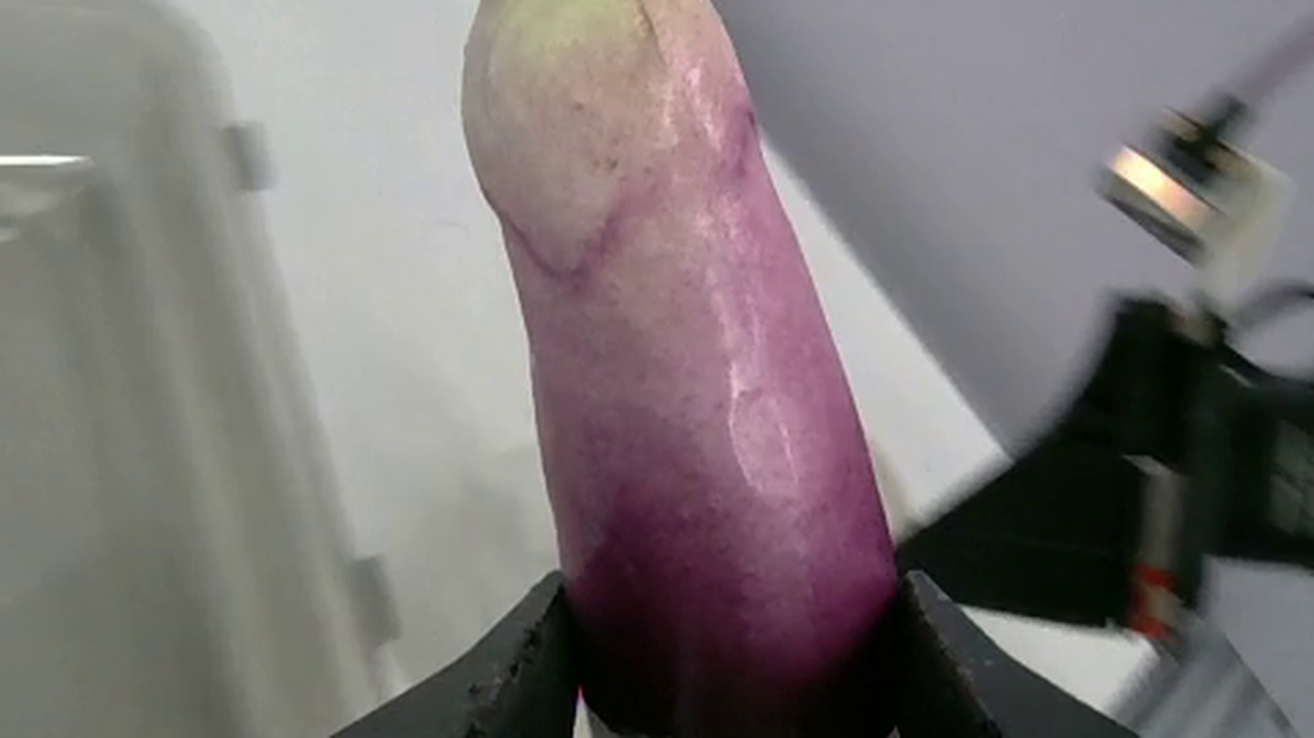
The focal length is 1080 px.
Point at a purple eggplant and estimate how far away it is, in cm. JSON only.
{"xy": [689, 410], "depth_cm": 11.8}
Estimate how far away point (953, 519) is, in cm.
33.1
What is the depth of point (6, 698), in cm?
40.0
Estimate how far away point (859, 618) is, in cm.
13.1
